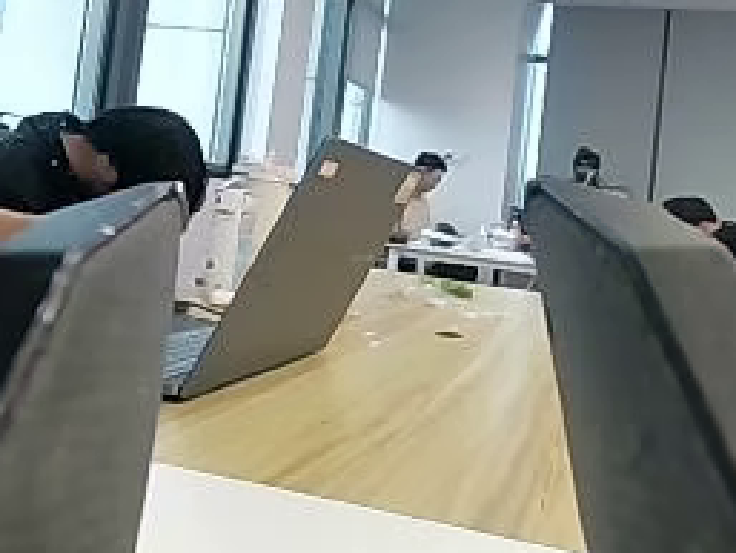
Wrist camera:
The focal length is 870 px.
the spot at pixel (425, 365) distance from lens = 96.0 cm.
the spot at pixel (568, 322) range from camera = 8.7 cm.
the spot at pixel (136, 393) distance from lens = 8.5 cm.
the spot at pixel (130, 273) depth (from camera) = 8.2 cm.
the spot at pixel (124, 199) depth = 9.1 cm.
